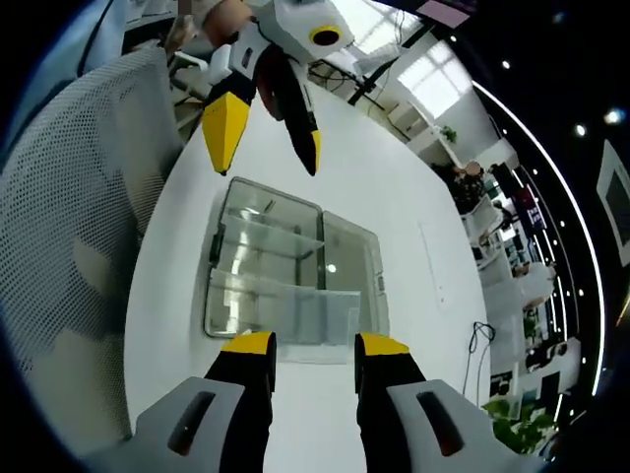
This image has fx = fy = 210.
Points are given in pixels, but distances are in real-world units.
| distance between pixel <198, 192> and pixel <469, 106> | 609.7 cm. |
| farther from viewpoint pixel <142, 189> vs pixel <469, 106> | Pixel <469, 106>. |
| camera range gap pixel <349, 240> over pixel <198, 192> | 7.4 cm. |
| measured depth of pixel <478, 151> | 417.9 cm. |
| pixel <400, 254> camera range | 40.5 cm. |
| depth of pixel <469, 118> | 359.9 cm. |
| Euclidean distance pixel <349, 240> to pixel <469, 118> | 604.0 cm. |
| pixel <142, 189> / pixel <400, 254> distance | 45.8 cm. |
